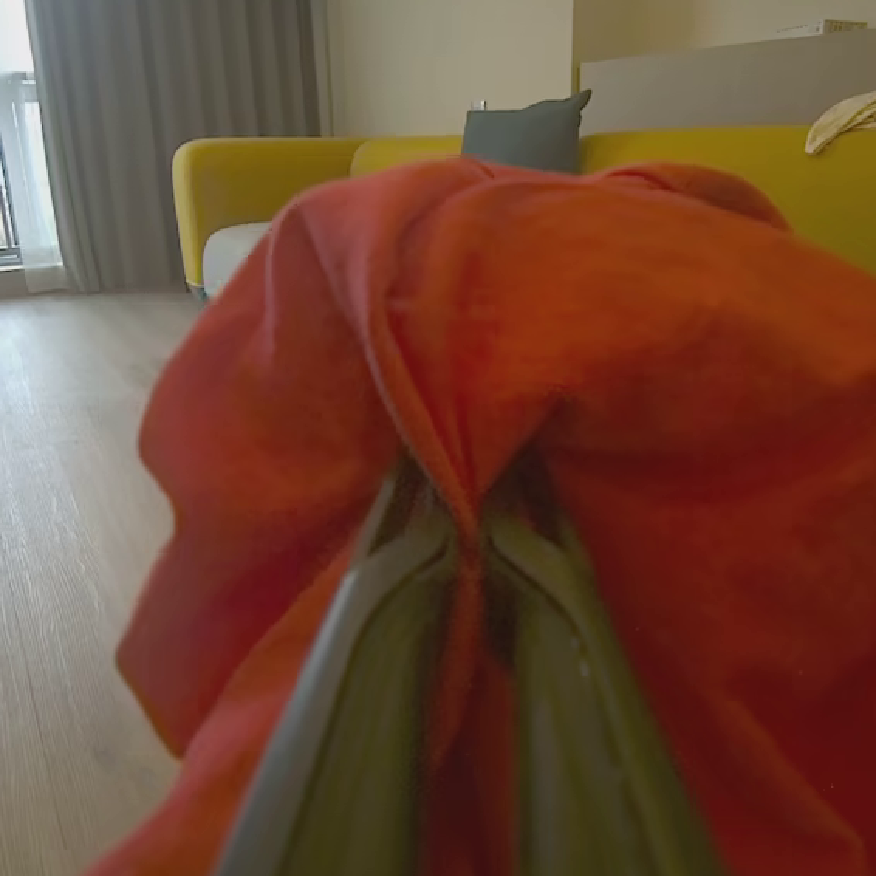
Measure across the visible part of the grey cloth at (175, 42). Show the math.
Physical size ~ 115.4 cm
Endpoints: (34, 52), (309, 33)
Size in pixels = sqrt((309 - 34)**2 + (52 - 33)**2) = 276 px
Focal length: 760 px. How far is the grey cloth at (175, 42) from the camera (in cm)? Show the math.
Depth = focal length * physical size / size in pixels = 760 * 115.4 / 276 = 317.8 cm
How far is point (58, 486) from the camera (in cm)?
141.8
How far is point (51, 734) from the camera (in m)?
0.831
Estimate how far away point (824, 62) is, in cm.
164.7
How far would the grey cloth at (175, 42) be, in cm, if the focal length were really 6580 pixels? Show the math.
Depth = focal length * physical size / size in pixels = 6580 * 115.4 / 276 = 2751.2 cm
